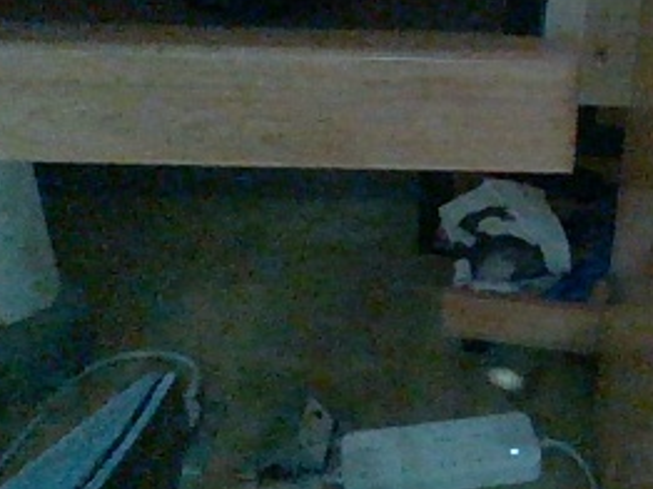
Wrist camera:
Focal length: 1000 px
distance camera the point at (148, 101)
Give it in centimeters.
~35.3 centimeters
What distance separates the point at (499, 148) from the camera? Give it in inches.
~13.6 inches
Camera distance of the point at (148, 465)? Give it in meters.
~0.096 meters
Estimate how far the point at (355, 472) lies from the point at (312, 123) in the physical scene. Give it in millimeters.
~721 millimeters
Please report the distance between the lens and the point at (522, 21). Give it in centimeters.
~34.3 centimeters
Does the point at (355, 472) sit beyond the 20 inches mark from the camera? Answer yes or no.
yes
